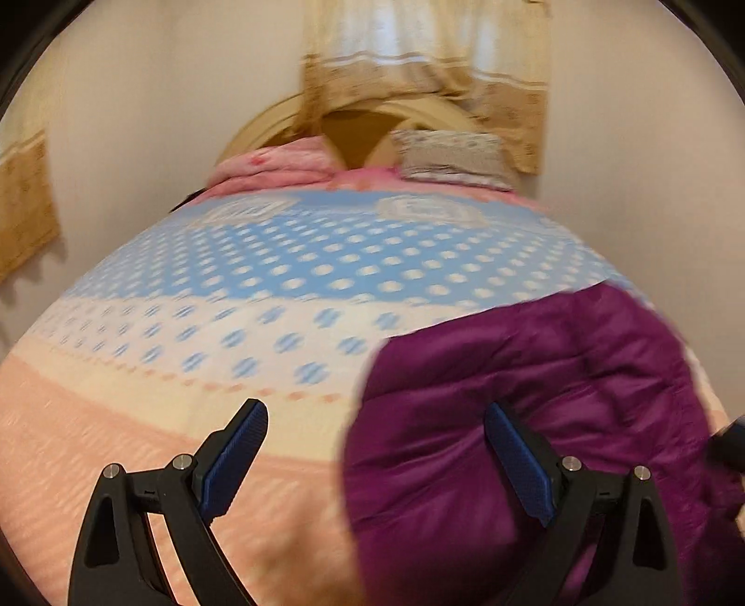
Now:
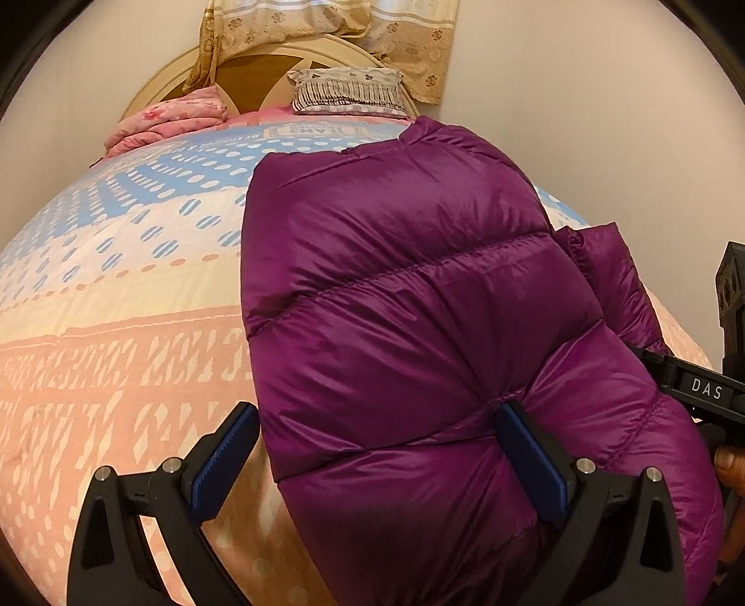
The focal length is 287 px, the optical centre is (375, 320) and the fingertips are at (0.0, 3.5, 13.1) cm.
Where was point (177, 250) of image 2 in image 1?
[326, 380]
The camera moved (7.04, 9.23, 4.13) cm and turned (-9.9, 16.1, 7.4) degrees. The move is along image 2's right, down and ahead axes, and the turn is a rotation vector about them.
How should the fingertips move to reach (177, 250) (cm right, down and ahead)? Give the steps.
In image 1: (326, 380)
Lens distortion: too large to triangulate
Depth ~ 22.4 cm
Right of the camera ~ -19.2 cm
Down from the camera ~ -6.8 cm
Offset = (right, down, depth) - fingertips = (-19.2, -6.8, 22.4) - (0.0, 3.5, 13.1) = (-19.2, -10.3, 9.3) cm
If I closed now, would that point be between the fingertips? no
